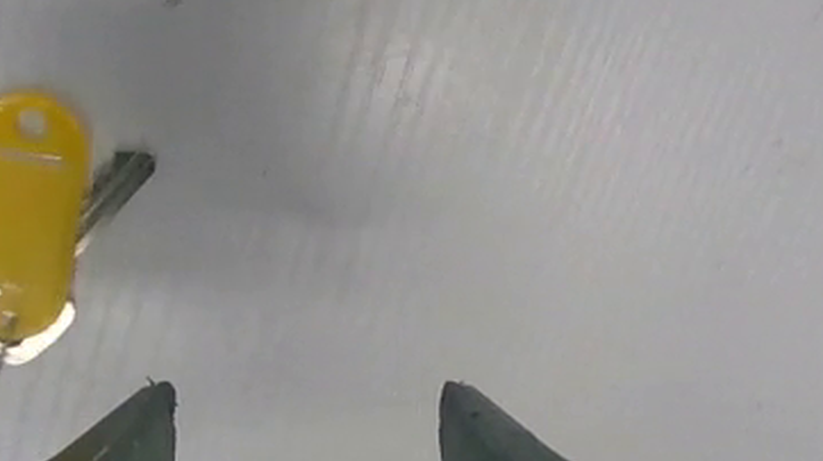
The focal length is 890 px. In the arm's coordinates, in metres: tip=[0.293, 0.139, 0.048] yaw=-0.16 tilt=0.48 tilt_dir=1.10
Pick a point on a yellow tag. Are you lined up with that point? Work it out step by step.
Yellow tag: at (5, 294)
Where the gripper would land: (277, 303)
Offset right in the image ~ -0.054 m
Offset up in the image ~ 0.008 m
Image right, in the arm's axes = (cos(yaw), sin(yaw)) = (cos(-0.16), sin(-0.16)) = (0.987, -0.159)
Image up, in the arm's axes = (-sin(yaw), cos(yaw)) = (0.159, 0.987)
Move = offset right * image right + offset up * image up = -0.054 * (0.987, -0.159) + 0.008 * (0.159, 0.987) = (-0.052, 0.016) m
New position = tip + move = (0.293, 0.139) + (-0.052, 0.016) = (0.241, 0.155) m
Distance to move = sqrt((-0.052)**2 + 0.016**2) = 0.054 m
Lined up (within 0.02 m)? 0.054 >= 0.02, so no
